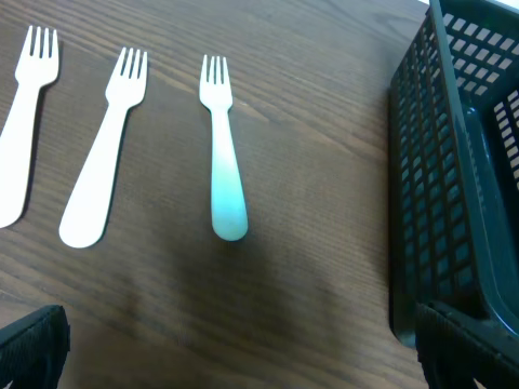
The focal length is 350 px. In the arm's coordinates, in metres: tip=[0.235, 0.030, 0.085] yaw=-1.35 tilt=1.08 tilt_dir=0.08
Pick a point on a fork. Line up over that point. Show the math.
Fork: pixel (84, 219)
Where the gripper would land: (195, 372)
Error right in the picture: about -0.070 m
Error up in the picture: about 0.074 m
Picture right, in the arm's axes = (cos(yaw), sin(yaw)) = (cos(-1.35), sin(-1.35)) = (0.219, -0.976)
Picture up, in the arm's axes = (-sin(yaw), cos(yaw)) = (0.976, 0.219)
Move = error right * picture right + error up * picture up = -0.070 * (0.219, -0.976) + 0.074 * (0.976, 0.219) = (0.057, 0.085) m
New position = tip + move = (0.235, 0.030) + (0.057, 0.085) = (0.292, 0.115) m
Length of the move = sqrt(0.057^2 + 0.085^2) = 0.102 m
Lined up before moving (within 0.02 m)? 0.102 >= 0.02, so no
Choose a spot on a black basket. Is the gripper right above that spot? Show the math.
Black basket: pixel (490, 112)
Where the gripper would land: (195, 372)
Error right in the picture: about 0.262 m
Error up in the picture: about 0.235 m
Picture right, in the arm's axes = (cos(yaw), sin(yaw)) = (cos(-1.35), sin(-1.35)) = (0.219, -0.976)
Picture up, in the arm's axes = (-sin(yaw), cos(yaw)) = (0.976, 0.219)
Move = error right * picture right + error up * picture up = 0.262 * (0.219, -0.976) + 0.235 * (0.976, 0.219) = (0.287, -0.204) m
New position = tip + move = (0.235, 0.030) + (0.287, -0.204) = (0.522, -0.174) m
Length of the move = sqrt(0.287^2 + (-0.204)^2) = 0.352 m
Lined up (within 0.02 m)? 0.352 >= 0.02, so no
